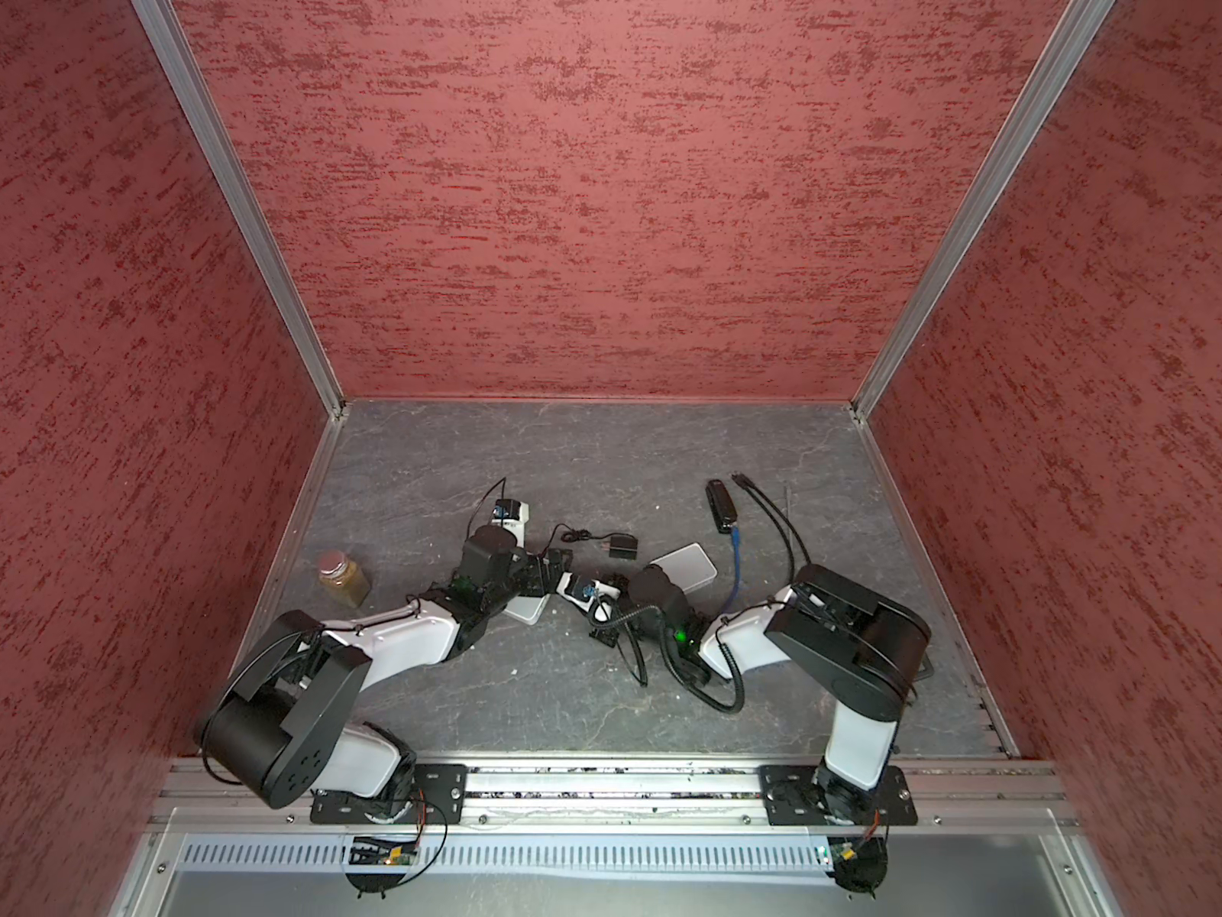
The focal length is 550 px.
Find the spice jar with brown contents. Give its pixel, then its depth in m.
(348, 578), 0.870 m
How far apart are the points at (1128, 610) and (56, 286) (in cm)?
129.2
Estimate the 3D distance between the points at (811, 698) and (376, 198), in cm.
105.3
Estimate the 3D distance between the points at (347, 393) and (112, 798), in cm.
81.6
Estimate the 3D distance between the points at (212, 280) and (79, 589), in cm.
48.3
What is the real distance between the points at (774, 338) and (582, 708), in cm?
80.5
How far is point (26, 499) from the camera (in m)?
0.567
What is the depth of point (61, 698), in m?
0.604
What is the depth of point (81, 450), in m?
0.628
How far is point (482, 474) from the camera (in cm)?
111.2
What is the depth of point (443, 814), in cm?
73.3
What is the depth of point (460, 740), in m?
0.800
